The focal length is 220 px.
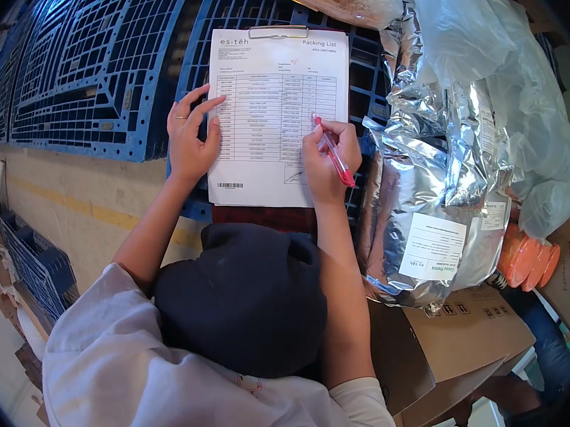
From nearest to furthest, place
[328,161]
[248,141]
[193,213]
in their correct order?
[328,161]
[248,141]
[193,213]

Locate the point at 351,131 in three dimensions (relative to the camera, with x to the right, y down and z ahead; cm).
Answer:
(8.5, -10.4, 25.9)

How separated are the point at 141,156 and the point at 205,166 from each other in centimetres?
15.7

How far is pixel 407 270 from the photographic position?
0.243 m

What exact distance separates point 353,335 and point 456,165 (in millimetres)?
268

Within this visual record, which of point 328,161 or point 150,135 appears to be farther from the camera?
point 150,135

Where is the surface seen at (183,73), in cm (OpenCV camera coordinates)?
(-16.9, -23.9, 29.0)

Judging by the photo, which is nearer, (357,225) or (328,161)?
(328,161)

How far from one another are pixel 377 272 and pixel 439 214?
0.118 meters

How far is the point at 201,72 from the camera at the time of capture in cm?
29.0

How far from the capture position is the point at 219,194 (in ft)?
1.137

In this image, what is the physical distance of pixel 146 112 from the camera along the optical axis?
1.032 ft

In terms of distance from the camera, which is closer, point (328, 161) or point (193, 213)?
point (328, 161)

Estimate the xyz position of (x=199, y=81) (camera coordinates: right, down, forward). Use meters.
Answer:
(-0.139, -0.219, 0.296)

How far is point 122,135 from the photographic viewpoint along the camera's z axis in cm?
33.0

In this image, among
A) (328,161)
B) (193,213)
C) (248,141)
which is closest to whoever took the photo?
(328,161)

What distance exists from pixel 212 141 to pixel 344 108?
203 millimetres

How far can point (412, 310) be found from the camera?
391 millimetres

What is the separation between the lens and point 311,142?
0.916 feet

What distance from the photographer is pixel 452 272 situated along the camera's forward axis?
23.6cm

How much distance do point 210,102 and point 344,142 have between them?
195 millimetres

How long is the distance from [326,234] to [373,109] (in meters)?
0.213

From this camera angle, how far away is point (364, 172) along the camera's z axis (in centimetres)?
33.2
